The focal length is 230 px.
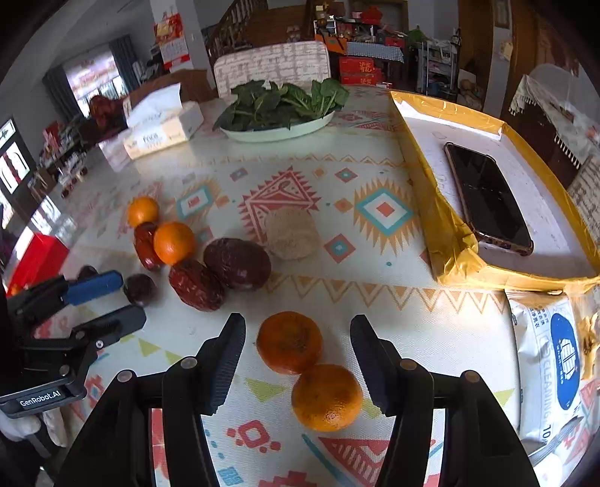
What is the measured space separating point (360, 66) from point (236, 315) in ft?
7.115

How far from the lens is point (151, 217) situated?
0.194 metres

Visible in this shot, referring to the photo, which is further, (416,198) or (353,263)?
(416,198)

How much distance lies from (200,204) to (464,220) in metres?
0.247

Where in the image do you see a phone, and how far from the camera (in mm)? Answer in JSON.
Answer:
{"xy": [487, 198], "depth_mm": 157}

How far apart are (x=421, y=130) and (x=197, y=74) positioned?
32.66 inches

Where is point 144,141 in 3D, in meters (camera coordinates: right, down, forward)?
(-0.271, -0.209, 0.305)

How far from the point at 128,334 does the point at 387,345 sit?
15.1cm

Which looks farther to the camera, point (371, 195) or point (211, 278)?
point (371, 195)

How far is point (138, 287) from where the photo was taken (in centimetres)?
13.8

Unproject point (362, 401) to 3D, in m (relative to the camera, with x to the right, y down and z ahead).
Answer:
(0.030, 0.064, 0.086)

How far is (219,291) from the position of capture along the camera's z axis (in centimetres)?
13.5

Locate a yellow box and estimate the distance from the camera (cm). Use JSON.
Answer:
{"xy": [450, 239], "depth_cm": 11.4}

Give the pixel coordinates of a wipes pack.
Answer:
(543, 359)

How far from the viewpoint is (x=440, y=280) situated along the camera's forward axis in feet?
0.420

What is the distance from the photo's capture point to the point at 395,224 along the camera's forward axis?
16.8 cm

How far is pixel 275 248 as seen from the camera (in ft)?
0.482

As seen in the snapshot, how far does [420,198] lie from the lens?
0.164 metres

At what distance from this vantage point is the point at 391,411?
0.193ft

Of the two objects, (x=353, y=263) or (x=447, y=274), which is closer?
(x=447, y=274)
